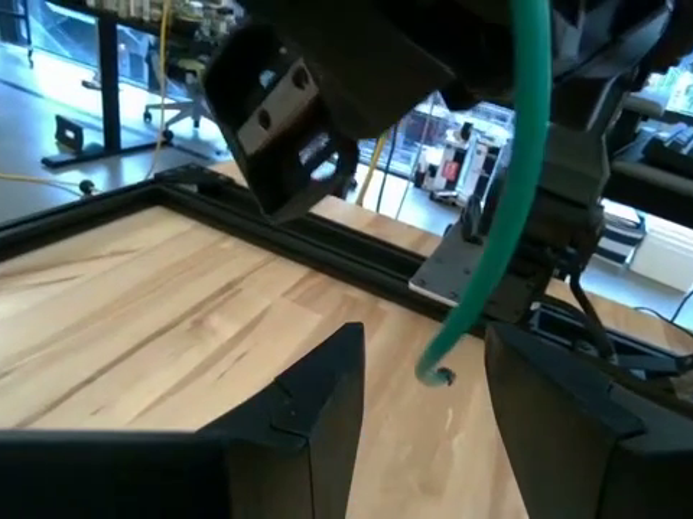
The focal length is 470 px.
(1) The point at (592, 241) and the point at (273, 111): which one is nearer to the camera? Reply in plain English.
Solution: The point at (592, 241) and the point at (273, 111) differ in depth, and the closer of them is the point at (273, 111).
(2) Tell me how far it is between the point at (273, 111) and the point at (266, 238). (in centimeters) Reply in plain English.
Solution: The point at (273, 111) and the point at (266, 238) are 32.7 centimetres apart.
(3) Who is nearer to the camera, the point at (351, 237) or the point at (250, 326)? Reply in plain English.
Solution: Of the point at (351, 237) and the point at (250, 326), the shallower in depth is the point at (250, 326).
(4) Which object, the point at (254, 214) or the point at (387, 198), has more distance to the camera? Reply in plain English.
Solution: Of the point at (254, 214) and the point at (387, 198), the one farther from the camera is the point at (387, 198).
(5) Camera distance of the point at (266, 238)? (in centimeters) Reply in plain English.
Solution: In camera coordinates, the point at (266, 238) has a depth of 46.7 centimetres.
